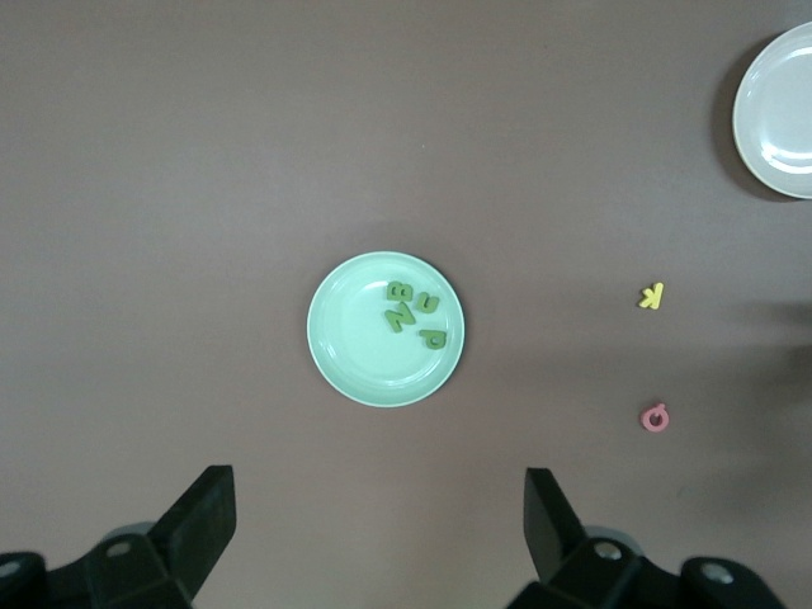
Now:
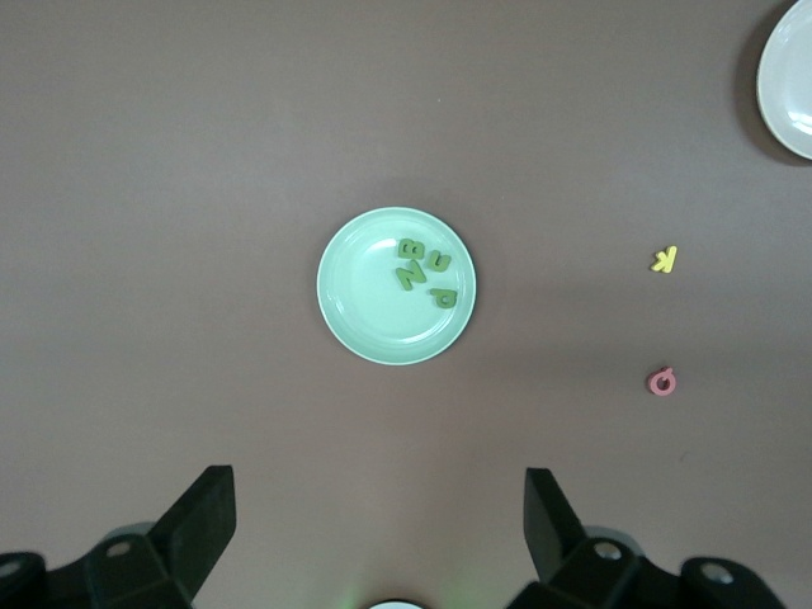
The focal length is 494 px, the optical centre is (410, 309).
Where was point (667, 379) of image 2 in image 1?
[660, 415]
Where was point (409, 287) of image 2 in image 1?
[398, 329]
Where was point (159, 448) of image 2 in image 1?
[153, 494]
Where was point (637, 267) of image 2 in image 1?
[625, 304]
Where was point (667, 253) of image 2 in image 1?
[654, 289]
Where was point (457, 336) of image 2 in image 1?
[447, 377]
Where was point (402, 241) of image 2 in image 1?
[391, 284]
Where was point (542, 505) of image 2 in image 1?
on the gripper
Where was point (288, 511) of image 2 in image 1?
[283, 556]
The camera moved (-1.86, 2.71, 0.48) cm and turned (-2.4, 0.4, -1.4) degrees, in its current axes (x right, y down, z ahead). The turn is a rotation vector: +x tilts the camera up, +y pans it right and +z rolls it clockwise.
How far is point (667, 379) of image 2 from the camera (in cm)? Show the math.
Match in image 1: (660, 415)
Lens distortion: small
Corrected for the turn = (660, 415) rotated by (2.4, -0.4, 1.4) degrees = (651, 399)
Shift in y = 399 − 379 = 20 px
Pixels from centre = 399 − 309 = 90 px
Depth = (focal length × move down − pixels from centre × move ahead) / shift = (494 × 2.71 − 90 × 0.48) / 20 = (1338.74 − 43.2) / 20 = 1295.54 / 20 = 64.8 cm
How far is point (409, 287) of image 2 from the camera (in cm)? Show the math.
Match in image 1: (398, 329)
Lens distortion: small
Corrected for the turn = (398, 329) rotated by (2.4, -0.4, 1.4) degrees = (394, 308)
Shift in y = 308 − 287 = 21 px
Pixels from centre = 308 − 309 = -1 px
Depth = (focal length × move down − pixels from centre × move ahead) / shift = (494 × 2.71 − (-1) × 0.48) / 21 = (1338.74 − (-0.48)) / 21 = 1339.22 / 21 = 63.8 cm
